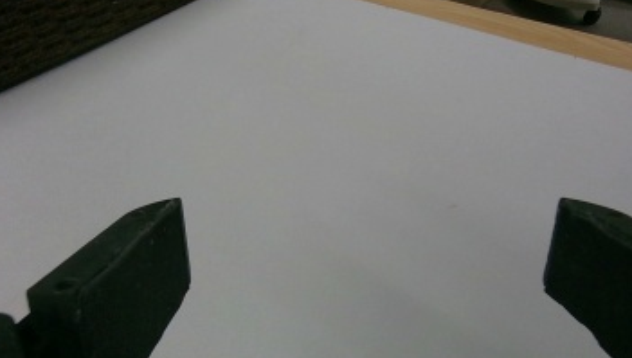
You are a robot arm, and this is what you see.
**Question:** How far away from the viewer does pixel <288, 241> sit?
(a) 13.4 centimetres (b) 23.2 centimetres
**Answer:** (b) 23.2 centimetres

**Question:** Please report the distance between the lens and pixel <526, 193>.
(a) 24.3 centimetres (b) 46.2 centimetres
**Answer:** (a) 24.3 centimetres

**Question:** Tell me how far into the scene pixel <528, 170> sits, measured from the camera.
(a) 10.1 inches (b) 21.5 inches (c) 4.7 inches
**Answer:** (a) 10.1 inches

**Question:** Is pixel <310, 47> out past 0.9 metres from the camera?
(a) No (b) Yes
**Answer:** (a) No

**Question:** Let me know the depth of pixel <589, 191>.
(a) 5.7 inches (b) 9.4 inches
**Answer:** (b) 9.4 inches

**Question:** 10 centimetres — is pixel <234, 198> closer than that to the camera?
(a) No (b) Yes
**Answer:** (a) No

